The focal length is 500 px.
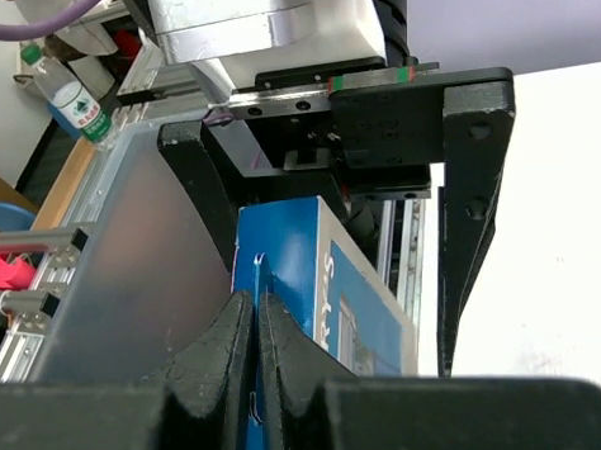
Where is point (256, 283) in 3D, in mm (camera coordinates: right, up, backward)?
(-14, -19, -162)

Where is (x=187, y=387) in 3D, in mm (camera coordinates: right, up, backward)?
(-17, -25, -75)

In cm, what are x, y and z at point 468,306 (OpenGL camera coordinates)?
(17.5, -8.5, -53.9)

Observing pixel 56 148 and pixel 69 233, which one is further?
pixel 56 148

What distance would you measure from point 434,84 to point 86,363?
0.648 meters

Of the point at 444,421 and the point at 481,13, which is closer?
the point at 444,421

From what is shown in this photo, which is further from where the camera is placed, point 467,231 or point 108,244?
point 108,244

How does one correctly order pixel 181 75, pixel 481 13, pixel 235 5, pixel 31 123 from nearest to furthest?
1. pixel 235 5
2. pixel 481 13
3. pixel 181 75
4. pixel 31 123

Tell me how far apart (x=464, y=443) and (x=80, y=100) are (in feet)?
3.067

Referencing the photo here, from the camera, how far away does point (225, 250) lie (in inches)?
8.93

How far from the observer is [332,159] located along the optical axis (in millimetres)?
231

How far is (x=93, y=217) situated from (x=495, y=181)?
0.788m

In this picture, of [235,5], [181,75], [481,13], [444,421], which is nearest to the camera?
[444,421]

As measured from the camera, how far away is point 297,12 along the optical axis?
14.3 cm

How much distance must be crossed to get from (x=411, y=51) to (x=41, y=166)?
2426 mm

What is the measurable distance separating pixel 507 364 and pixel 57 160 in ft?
8.496

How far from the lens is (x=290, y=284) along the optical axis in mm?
172

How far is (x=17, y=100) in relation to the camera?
96.67 inches

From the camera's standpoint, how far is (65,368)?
2.211 ft

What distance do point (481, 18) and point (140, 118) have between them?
627mm

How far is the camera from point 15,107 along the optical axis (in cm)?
245.3

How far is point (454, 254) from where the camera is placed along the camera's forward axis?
0.650 ft

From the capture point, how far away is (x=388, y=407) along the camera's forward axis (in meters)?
0.033
